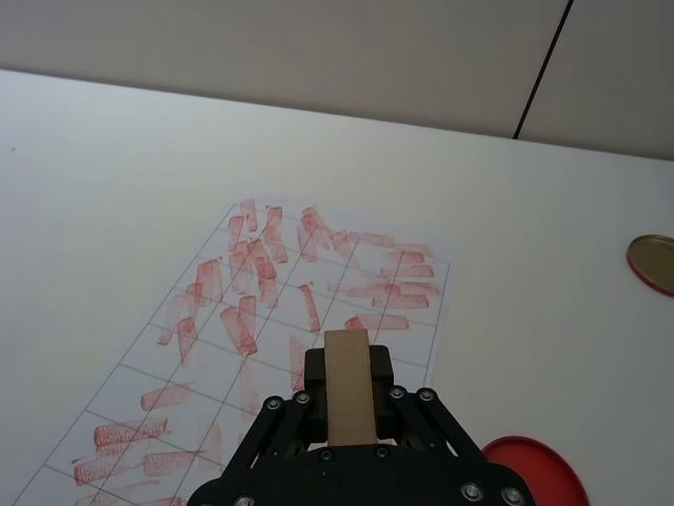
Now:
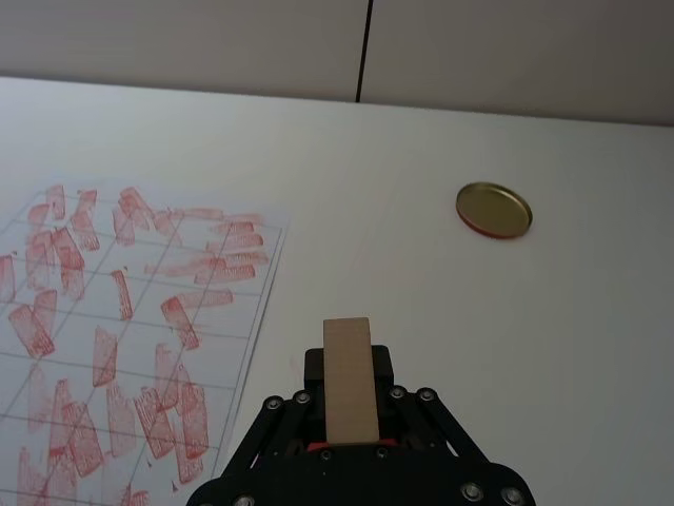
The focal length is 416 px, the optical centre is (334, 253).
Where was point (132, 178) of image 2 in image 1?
[310, 198]
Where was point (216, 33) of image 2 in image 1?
[391, 67]
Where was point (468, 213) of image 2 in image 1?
[640, 265]
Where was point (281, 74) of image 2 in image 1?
[444, 107]
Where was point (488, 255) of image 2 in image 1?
[665, 315]
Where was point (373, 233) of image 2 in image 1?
[540, 277]
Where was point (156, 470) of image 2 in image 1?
hidden
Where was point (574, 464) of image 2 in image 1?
out of view
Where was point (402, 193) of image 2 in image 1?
[568, 238]
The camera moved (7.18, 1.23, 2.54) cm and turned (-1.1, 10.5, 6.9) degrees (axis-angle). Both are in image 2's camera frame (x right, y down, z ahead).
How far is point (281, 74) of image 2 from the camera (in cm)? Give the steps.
In image 1: (444, 107)
Lens distortion: small
With the camera's turn undone = (444, 107) rotated by (1.1, -10.5, -6.9) degrees = (348, 95)
Shift in x = 348 - 281 = 67 px
Pixels from centre = 348 - 334 = 14 px
Depth = (focal length * move right - pixels from centre * move ahead) / shift = (416 * 7.18 - 14 * 2.54) / 67 = (2986.88 - 35.56) / 67 = 2951.32 / 67 = 44.0 cm
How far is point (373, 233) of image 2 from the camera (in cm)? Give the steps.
In image 1: (540, 277)
Lens distortion: small
With the camera's turn undone = (540, 277) rotated by (1.1, -10.5, -6.9) degrees = (453, 249)
Shift in x = 453 - 373 = 80 px
Pixels from centre = 453 - 334 = 119 px
Depth = (focal length * move right - pixels from centre * move ahead) / shift = (416 * 7.18 - 119 * 2.54) / 80 = (2986.88 - 302.26) / 80 = 2684.62 / 80 = 33.6 cm
